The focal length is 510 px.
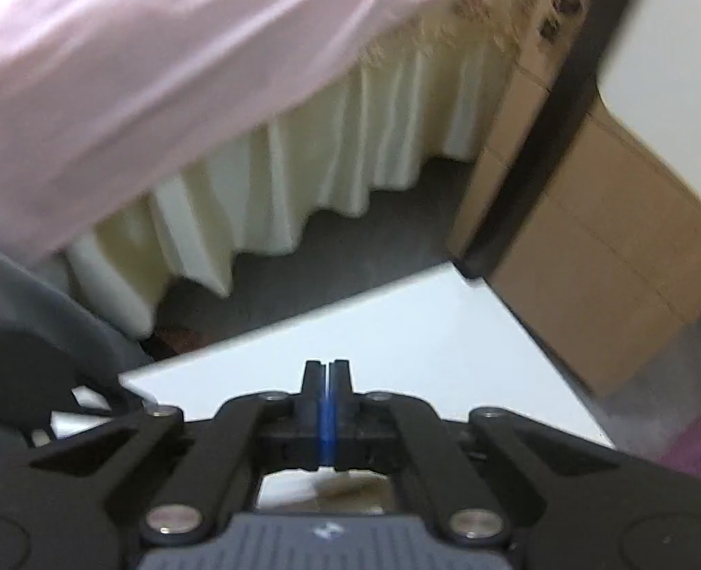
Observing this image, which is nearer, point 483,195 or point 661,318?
point 661,318

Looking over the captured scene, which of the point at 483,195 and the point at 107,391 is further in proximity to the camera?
the point at 483,195

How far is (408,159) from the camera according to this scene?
78.4cm

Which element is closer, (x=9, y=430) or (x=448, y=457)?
(x=448, y=457)

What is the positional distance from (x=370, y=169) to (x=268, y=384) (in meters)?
0.487

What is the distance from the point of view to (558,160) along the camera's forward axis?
343mm

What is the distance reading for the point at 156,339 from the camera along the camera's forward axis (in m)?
0.624

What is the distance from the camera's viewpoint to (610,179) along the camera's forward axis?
0.590 metres

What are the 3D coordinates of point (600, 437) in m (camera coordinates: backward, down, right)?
(-0.346, 0.118, 0.191)

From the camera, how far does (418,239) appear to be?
974 mm

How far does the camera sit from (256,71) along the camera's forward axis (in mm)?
484

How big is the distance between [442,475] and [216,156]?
52.5 centimetres

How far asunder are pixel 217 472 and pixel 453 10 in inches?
28.34

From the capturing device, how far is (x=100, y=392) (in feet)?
0.640

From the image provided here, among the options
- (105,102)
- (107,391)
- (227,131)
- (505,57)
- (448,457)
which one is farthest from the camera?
(505,57)

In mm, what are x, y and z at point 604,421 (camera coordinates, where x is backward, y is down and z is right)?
(-806, 246, 450)

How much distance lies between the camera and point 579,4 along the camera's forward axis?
48.9 centimetres

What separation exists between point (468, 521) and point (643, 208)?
636 millimetres

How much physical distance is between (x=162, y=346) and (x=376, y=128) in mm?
420

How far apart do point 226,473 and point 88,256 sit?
19.28 inches

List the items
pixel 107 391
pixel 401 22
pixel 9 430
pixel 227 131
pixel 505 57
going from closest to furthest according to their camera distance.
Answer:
pixel 9 430, pixel 107 391, pixel 227 131, pixel 401 22, pixel 505 57

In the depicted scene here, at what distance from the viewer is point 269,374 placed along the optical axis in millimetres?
342

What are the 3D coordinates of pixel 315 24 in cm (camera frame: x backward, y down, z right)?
(-48.9, -27.3, -3.5)
